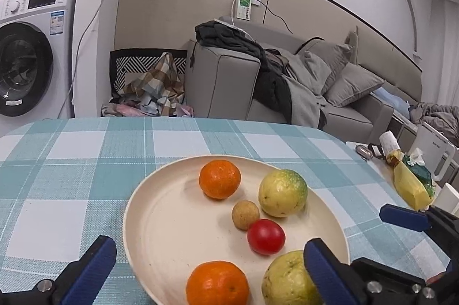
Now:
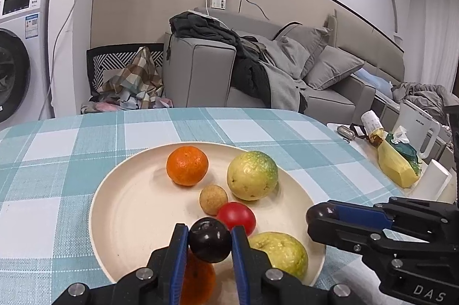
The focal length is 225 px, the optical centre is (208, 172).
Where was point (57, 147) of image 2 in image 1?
[84, 148]
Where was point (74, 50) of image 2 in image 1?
[99, 51]
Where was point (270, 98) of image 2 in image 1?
[291, 113]
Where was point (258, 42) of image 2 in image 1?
[281, 55]
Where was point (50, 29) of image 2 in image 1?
[75, 27]
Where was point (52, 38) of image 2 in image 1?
[77, 36]
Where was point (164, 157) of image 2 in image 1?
[195, 169]
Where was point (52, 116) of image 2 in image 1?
[72, 115]
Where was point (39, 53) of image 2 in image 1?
[63, 50]
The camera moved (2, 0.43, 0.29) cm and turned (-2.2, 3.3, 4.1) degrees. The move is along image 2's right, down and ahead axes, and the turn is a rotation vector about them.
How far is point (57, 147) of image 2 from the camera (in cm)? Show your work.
Same point in image 1: (84, 148)
Lens distortion: too large to triangulate
Depth: about 25.3 cm
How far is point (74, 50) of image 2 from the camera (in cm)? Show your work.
Same point in image 1: (99, 51)
Lens distortion: too large to triangulate
Depth: about 80.6 cm
